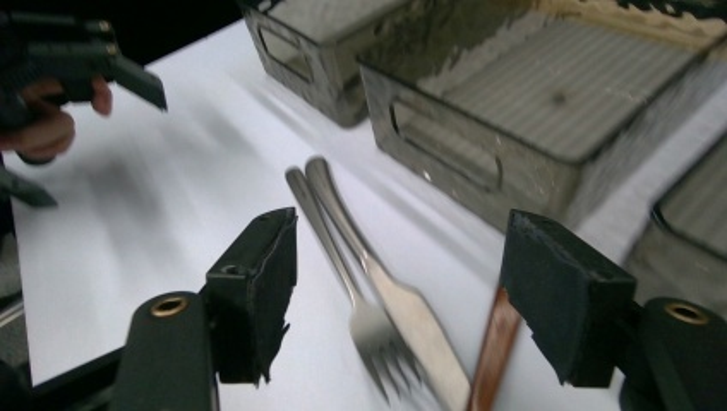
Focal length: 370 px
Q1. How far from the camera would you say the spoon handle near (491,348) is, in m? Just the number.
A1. 0.180

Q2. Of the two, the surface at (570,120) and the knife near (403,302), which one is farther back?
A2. surface at (570,120)

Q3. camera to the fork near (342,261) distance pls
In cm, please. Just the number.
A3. 23.1

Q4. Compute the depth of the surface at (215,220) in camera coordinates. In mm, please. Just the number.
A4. 278

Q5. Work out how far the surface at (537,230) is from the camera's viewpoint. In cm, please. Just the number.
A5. 8.5

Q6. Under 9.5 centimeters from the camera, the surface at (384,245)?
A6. nope

